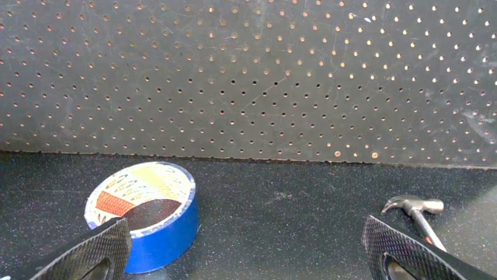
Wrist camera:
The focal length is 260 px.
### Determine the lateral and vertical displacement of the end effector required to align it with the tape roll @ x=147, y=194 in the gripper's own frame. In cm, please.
10.9 left, 10.4 down

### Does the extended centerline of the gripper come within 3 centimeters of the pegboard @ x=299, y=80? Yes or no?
No

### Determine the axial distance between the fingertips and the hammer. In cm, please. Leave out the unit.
13.8

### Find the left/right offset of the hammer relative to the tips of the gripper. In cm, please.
17.5 right

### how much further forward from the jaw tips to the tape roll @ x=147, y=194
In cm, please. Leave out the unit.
13.7

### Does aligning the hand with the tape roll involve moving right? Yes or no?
No

